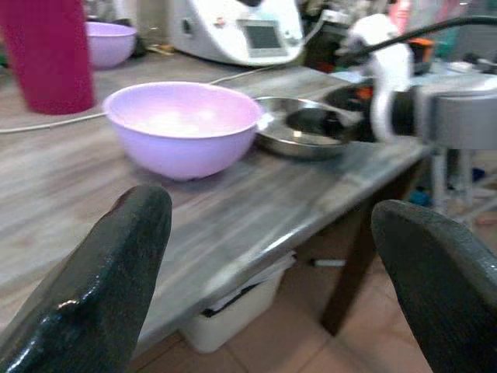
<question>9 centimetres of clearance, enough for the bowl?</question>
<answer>Nope.</answer>
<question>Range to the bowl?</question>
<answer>Maybe 35.0 centimetres.</answer>
